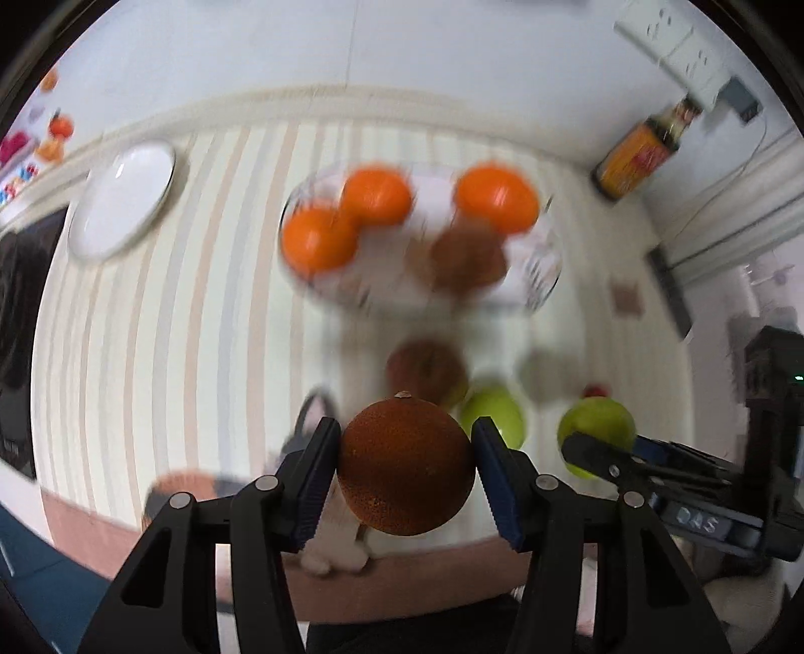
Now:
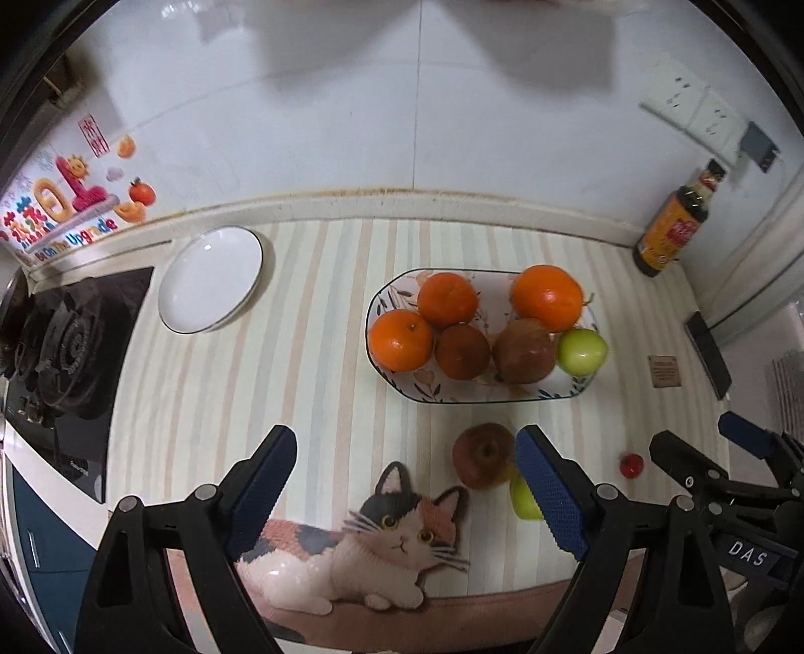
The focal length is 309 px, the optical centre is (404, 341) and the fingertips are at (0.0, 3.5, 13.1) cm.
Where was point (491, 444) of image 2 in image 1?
[432, 362]
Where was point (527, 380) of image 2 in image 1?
[474, 286]
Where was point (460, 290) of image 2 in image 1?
[393, 187]
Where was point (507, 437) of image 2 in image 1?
[451, 357]
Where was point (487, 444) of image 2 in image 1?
[427, 362]
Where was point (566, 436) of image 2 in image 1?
[520, 356]
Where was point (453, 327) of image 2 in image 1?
[381, 225]
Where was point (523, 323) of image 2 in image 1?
[468, 226]
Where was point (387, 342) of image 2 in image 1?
[298, 243]
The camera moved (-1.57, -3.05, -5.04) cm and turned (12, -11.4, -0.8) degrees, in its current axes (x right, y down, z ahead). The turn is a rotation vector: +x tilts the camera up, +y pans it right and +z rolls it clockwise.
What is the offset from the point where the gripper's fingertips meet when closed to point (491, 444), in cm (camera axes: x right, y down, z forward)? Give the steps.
Match in image 1: (432, 362)
Lens distortion: too large to triangulate
Depth ~ 25.0 cm
Right of the camera ~ 7.5 cm
Down from the camera ~ 8.9 cm
From the fingertips = (right, down, depth) - fingertips = (7.5, 8.9, 25.0) - (0.0, 3.5, 13.1) = (7.5, 5.4, 11.9) cm
Between the fingers? no
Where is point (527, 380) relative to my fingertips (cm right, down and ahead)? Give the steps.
Match in image 1: (474, 286)
Lens distortion: too large to triangulate
Depth ~ 29.0 cm
Right of the camera ~ 12.3 cm
Down from the camera ~ 3.8 cm
From the fingertips = (right, down, depth) - fingertips = (12.3, 3.8, 29.0) - (0.0, 3.5, 13.1) = (12.3, 0.3, 15.9) cm
Between the fingers? no
